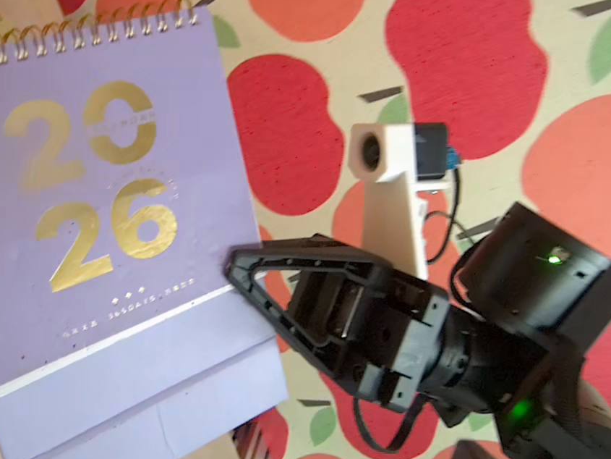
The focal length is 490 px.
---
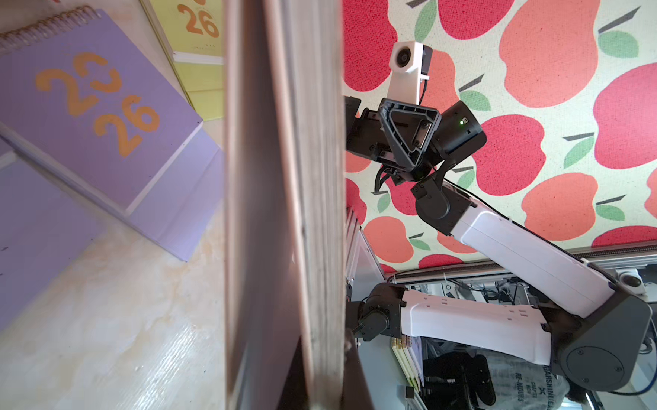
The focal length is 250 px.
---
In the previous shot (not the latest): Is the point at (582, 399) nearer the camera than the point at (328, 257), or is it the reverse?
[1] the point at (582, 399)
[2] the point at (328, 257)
2
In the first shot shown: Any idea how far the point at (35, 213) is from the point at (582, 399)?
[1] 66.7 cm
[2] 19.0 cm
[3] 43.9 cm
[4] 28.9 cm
4
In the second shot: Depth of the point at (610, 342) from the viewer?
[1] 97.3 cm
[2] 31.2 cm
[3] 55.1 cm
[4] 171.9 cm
2
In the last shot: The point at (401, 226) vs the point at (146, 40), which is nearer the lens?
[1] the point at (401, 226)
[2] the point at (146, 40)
2
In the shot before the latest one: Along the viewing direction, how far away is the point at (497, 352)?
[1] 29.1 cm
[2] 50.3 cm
1
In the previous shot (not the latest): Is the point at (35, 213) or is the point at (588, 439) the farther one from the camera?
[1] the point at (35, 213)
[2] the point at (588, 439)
2
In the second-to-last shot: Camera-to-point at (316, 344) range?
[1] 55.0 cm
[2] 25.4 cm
2
